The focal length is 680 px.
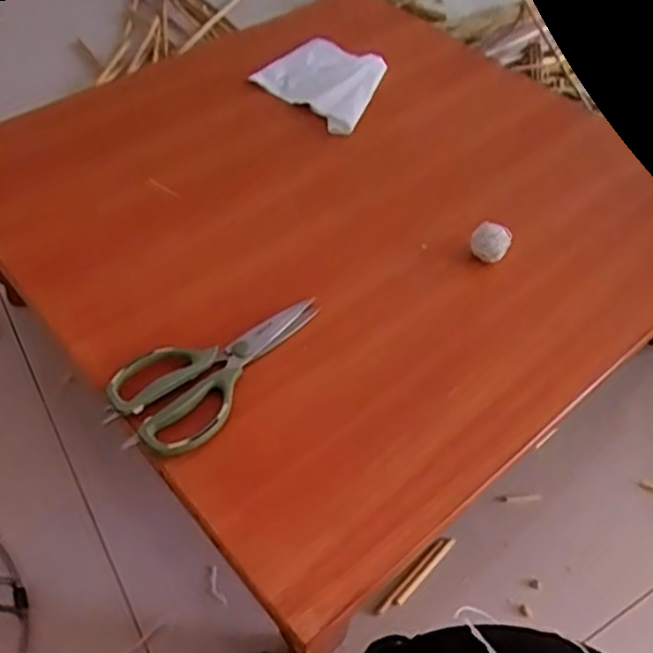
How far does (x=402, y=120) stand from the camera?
32.99 inches

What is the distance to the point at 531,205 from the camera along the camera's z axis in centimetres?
76.1

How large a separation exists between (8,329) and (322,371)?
2.036 ft

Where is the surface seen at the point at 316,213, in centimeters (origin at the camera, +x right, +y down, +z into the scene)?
(-1.1, -12.1, 73.0)

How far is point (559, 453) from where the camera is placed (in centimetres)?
81.6

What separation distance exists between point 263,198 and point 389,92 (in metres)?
0.261

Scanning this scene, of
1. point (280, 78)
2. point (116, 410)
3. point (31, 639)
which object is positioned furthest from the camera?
point (280, 78)

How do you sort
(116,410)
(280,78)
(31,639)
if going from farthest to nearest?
(280,78) → (31,639) → (116,410)

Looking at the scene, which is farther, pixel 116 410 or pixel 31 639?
pixel 31 639

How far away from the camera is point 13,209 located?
0.692 meters

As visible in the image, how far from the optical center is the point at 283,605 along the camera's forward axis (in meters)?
0.479

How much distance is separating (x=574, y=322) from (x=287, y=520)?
33.4 cm

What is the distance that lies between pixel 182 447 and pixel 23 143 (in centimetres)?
38.7

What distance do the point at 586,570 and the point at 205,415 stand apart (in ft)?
1.532

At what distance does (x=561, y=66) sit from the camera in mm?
1335

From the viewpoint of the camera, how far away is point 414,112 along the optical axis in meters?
0.841

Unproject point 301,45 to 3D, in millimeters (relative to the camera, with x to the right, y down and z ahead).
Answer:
(-35, -388, 937)

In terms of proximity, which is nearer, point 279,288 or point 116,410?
point 116,410

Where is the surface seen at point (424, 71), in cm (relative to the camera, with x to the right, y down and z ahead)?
(12.9, -33.3, 88.7)

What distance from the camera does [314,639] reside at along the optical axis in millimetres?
464

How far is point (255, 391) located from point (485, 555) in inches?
13.52

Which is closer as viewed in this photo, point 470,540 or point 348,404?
point 348,404

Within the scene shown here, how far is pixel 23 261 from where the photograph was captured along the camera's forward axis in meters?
0.739
